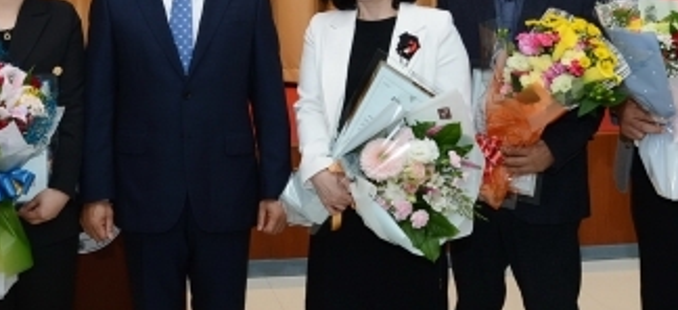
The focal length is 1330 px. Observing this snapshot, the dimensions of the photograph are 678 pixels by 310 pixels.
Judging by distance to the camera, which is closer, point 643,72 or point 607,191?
point 643,72

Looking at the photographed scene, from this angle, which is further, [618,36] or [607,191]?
[607,191]

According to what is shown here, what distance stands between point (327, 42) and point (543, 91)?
1.64ft

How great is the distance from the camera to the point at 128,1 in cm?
294

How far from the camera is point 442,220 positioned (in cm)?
280

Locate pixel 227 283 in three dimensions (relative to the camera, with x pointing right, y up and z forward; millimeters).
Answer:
(-256, -294, 3025)

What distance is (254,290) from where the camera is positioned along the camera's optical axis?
5.75 m

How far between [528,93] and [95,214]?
0.98 m

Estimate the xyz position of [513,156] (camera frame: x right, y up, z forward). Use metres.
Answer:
(0.38, 0.00, 2.99)

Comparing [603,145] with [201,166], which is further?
[603,145]

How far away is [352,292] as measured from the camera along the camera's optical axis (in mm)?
3019

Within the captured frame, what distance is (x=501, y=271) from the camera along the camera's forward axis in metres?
3.31

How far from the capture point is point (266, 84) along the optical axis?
118 inches

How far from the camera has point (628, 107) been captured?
310 centimetres

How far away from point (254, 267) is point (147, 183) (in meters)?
3.16

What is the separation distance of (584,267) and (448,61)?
10.9 ft

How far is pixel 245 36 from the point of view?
2.98m

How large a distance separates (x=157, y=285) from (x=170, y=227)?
16cm

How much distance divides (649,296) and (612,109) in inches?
19.6

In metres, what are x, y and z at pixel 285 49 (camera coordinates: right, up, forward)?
(-0.32, 0.63, 7.89)

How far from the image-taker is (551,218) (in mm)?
3101
